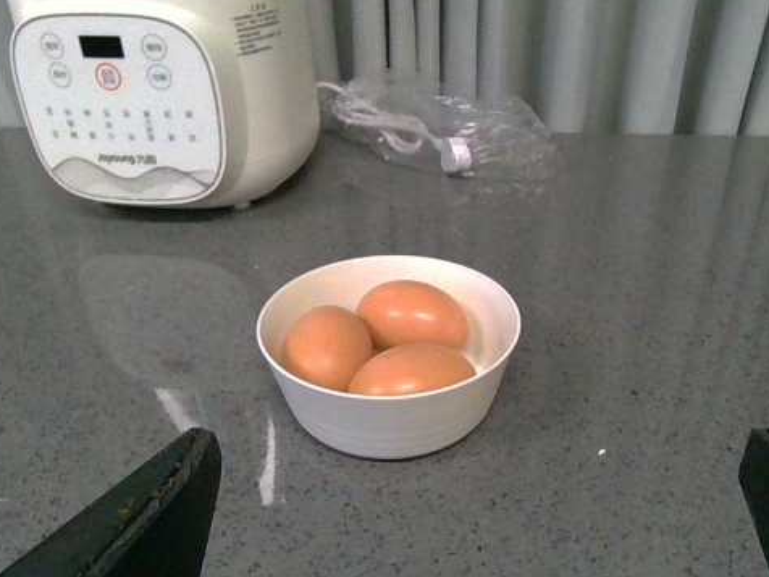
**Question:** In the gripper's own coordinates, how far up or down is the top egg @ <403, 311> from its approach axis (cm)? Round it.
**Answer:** It's 9 cm down.

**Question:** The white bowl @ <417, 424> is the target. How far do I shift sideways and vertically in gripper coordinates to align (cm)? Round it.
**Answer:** Go 1 cm left and 10 cm down.

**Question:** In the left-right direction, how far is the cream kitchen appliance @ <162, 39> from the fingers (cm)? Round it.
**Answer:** Looks like 18 cm left.

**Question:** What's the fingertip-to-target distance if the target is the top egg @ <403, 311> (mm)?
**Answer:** It measures 211 mm.

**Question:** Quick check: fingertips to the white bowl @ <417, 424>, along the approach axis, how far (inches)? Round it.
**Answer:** It's 5 in.

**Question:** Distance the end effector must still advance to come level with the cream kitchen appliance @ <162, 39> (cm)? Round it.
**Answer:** Around 37 cm to go.

